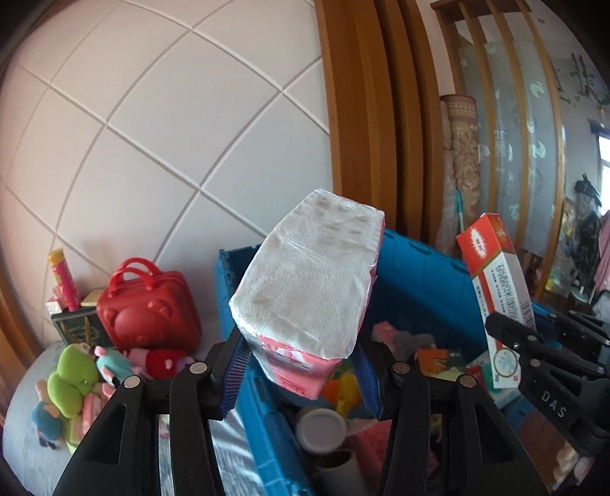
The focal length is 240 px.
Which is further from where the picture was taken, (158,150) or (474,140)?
(474,140)

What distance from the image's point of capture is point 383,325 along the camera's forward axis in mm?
548

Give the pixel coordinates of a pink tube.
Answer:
(63, 279)

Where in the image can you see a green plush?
[73, 378]

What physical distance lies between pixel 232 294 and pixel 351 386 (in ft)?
0.751

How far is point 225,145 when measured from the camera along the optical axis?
64.9 centimetres

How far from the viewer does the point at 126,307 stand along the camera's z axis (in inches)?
19.10

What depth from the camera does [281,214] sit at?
79.6 cm

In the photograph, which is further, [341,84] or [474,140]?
[474,140]

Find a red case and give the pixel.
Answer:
(149,313)

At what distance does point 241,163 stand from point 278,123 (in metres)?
0.183

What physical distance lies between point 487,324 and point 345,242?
0.129 meters

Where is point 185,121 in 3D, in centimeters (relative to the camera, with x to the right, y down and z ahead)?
(-35.6, -42.8, 57.1)

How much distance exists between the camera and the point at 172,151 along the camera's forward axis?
59.1cm

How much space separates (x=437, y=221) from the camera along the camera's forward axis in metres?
0.875

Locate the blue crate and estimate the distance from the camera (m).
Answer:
(423, 267), 0.445 m

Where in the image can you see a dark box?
(76, 330)

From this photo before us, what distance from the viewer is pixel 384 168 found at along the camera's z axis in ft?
2.286

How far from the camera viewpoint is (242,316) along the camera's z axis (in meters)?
0.086

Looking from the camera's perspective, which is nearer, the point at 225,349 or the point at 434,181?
the point at 225,349

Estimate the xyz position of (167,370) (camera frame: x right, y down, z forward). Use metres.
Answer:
(-0.322, 0.265, 0.456)

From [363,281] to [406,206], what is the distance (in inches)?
32.19
